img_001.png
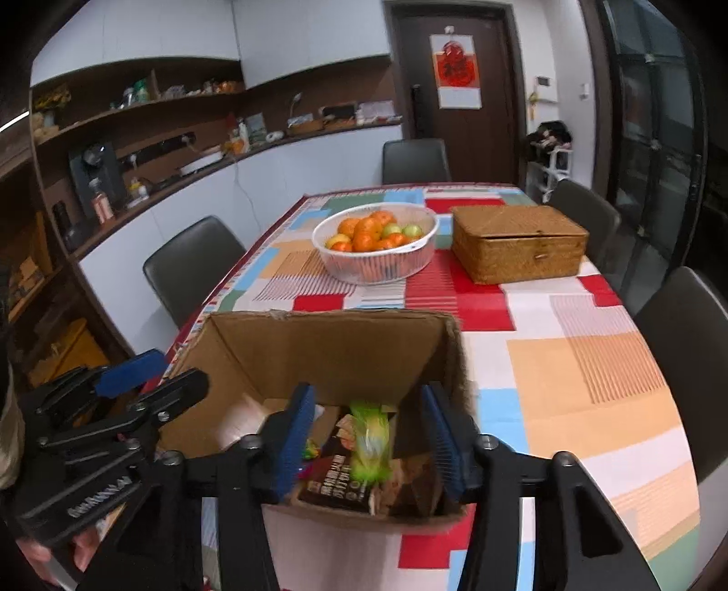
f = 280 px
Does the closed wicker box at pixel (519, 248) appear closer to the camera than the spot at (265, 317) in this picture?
no

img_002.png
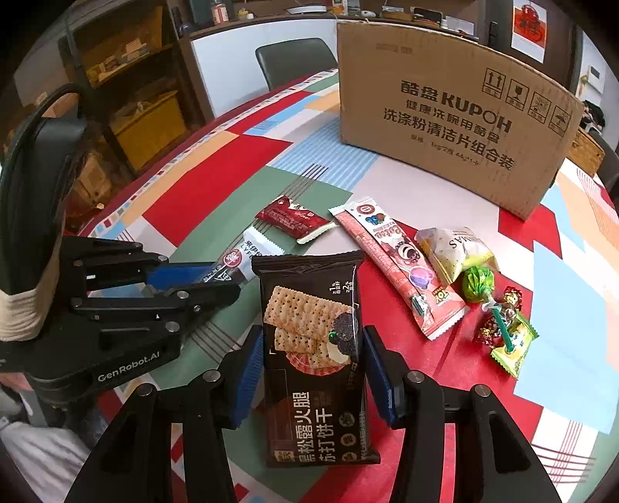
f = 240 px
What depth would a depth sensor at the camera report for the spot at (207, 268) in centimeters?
About 15.7 cm.

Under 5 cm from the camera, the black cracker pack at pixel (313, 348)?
no

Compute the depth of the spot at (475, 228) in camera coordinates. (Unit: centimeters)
Around 17.5 cm.

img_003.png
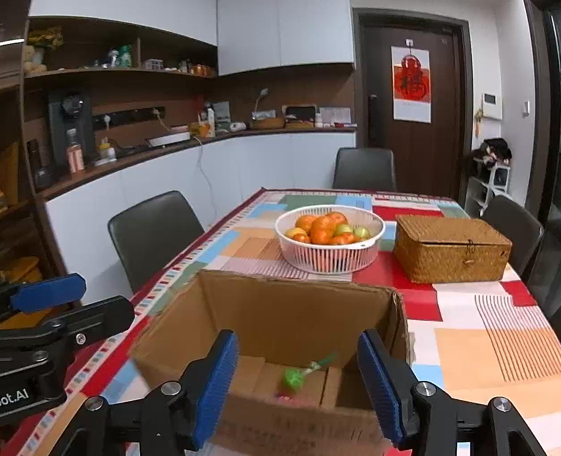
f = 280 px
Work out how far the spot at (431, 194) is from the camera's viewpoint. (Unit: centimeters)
Around 223.3 cm.

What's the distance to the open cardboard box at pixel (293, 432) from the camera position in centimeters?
It's roughly 16.6 cm from the lens.

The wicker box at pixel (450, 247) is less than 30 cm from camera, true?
no

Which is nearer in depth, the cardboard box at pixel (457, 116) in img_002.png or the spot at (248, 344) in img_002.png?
It's the spot at (248, 344) in img_002.png.

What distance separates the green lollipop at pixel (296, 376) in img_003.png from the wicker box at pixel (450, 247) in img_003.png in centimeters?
Approximately 38.0 cm.

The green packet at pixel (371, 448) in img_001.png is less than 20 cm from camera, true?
no

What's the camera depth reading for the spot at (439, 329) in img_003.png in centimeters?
Somewhere near 37.5 cm.

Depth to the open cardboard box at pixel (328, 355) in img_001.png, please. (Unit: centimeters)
About 25.1 cm from the camera.

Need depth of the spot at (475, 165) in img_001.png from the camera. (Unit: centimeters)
197.7 cm, roughly.

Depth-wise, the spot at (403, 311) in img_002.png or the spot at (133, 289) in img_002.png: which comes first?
The spot at (403, 311) in img_002.png is closer.

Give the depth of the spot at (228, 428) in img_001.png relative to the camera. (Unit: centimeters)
The spot at (228, 428) in img_001.png sits about 25.9 cm away.

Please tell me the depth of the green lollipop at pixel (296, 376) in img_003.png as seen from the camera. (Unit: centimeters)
30.3 cm.

